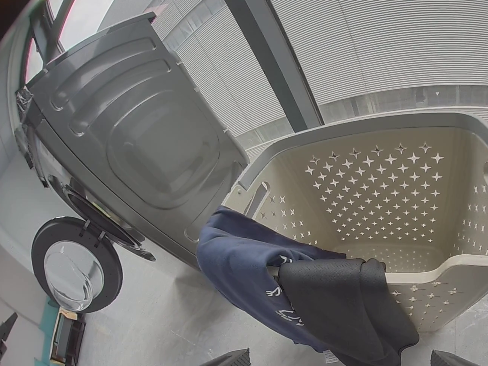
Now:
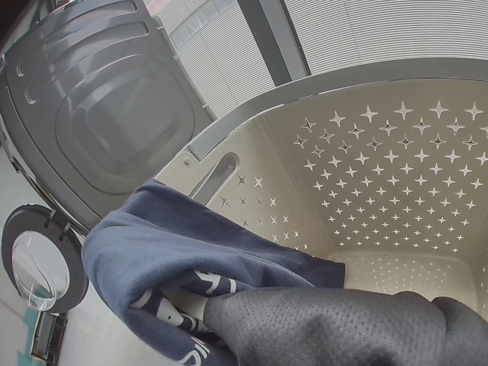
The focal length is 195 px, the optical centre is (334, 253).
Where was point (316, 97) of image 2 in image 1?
[318, 143]
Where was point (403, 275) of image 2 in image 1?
[391, 261]
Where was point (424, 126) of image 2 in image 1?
[392, 159]
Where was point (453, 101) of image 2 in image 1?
[409, 142]
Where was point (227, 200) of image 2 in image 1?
[264, 214]
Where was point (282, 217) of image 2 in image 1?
[299, 222]
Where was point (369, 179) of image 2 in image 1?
[358, 193]
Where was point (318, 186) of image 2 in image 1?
[323, 198]
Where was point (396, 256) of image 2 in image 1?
[385, 246]
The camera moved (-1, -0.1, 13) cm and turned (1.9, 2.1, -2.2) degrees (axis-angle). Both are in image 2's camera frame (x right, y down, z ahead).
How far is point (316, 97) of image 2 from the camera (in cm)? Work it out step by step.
Same point in image 1: (318, 143)
Lens distortion: too large to triangulate
Estimated depth: about 19.5 cm
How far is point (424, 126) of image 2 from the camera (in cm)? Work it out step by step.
Same point in image 1: (392, 159)
Lens distortion: too large to triangulate
Estimated depth: about 19.2 cm
